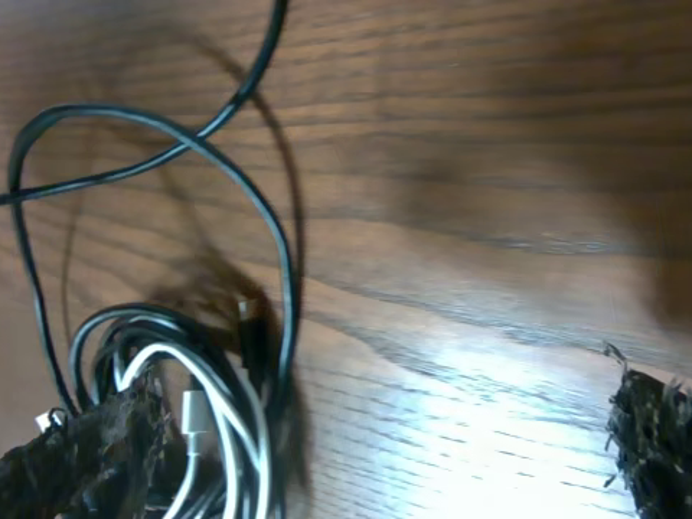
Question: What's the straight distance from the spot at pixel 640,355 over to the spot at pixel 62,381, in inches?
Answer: 10.7 inches

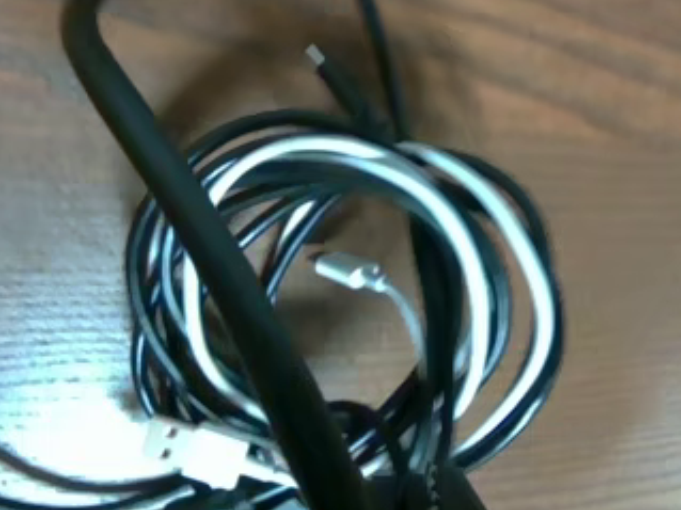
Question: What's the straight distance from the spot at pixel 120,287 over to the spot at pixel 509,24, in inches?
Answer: 5.7 inches

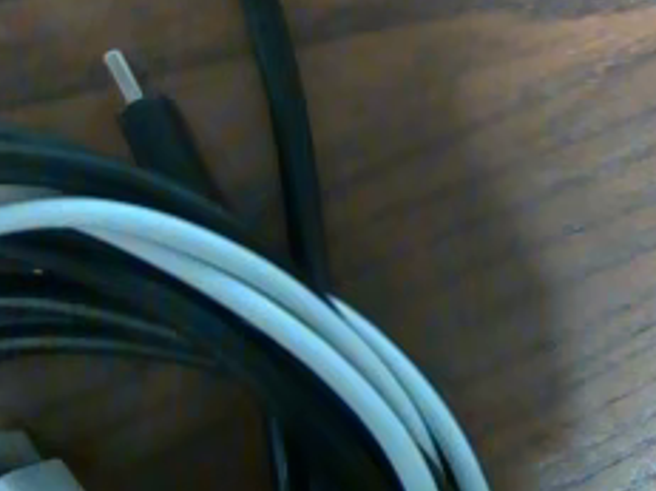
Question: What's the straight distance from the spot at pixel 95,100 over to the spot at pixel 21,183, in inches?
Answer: 1.0 inches

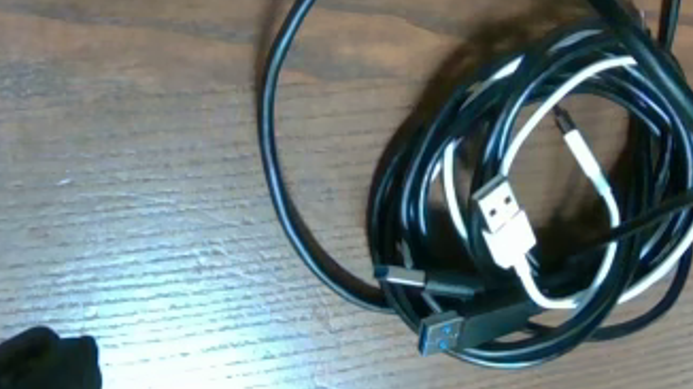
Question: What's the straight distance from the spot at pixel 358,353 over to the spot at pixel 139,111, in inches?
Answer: 4.2 inches

